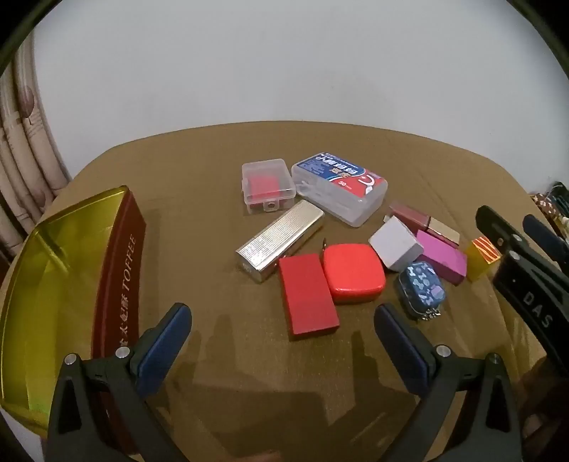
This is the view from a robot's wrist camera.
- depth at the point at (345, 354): 12.1 centimetres
